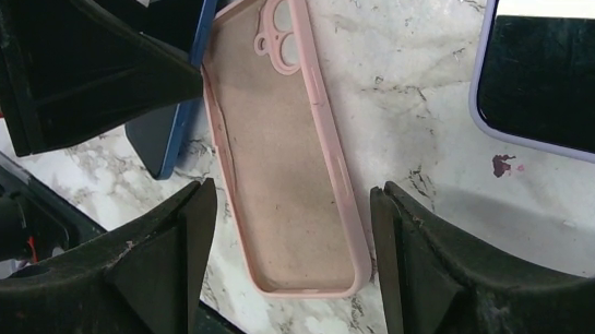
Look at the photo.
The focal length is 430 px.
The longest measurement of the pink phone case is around 15 cm.
